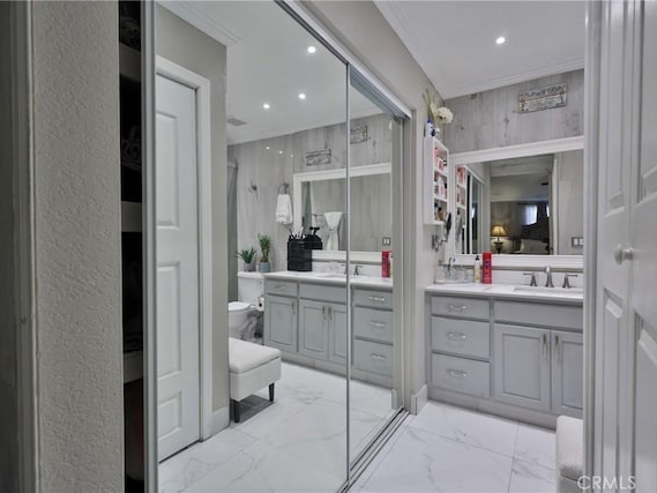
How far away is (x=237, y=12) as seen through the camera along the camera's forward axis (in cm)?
126

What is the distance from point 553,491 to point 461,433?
60 cm

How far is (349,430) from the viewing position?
1940 mm

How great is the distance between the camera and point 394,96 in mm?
2231

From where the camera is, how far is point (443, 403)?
265 centimetres

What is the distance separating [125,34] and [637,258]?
1.15 m

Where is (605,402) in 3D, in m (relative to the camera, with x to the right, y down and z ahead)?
(0.74, 0.42, 0.85)

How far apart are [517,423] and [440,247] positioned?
59.4 inches

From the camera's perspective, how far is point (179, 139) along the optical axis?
1029 mm

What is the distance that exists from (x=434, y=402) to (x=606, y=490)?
6.69ft

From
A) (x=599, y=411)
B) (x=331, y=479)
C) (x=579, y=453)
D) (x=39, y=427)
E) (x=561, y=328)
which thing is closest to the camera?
(x=39, y=427)

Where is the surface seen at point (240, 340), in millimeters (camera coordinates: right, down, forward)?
(-337, 364, 1315)

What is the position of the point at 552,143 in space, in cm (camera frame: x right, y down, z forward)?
(186, -85, 267)

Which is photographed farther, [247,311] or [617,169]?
[247,311]

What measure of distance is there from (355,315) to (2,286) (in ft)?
6.39

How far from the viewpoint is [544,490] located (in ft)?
5.61

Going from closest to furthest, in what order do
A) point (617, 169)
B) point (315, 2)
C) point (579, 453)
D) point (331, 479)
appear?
point (617, 169), point (579, 453), point (315, 2), point (331, 479)

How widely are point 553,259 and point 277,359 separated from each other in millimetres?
2427

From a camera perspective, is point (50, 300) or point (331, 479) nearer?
point (50, 300)

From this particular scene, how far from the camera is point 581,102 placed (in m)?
2.53

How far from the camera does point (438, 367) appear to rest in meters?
2.66

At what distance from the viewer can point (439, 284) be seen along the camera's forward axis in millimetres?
2871
